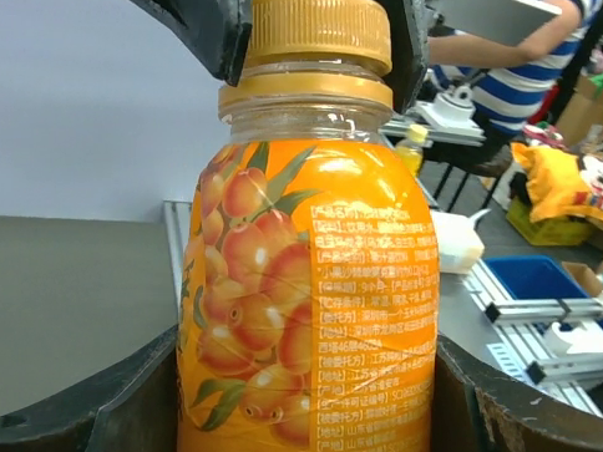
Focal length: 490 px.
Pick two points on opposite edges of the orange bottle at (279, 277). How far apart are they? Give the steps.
True span: about 5.4 cm
Edges: (185, 272), (437, 286)
Span in the image = sqrt((437 - 185)^2 + (286 - 272)^2) = 252 px
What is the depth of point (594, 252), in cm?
288.8
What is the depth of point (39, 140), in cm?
68.8
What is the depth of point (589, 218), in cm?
266.5
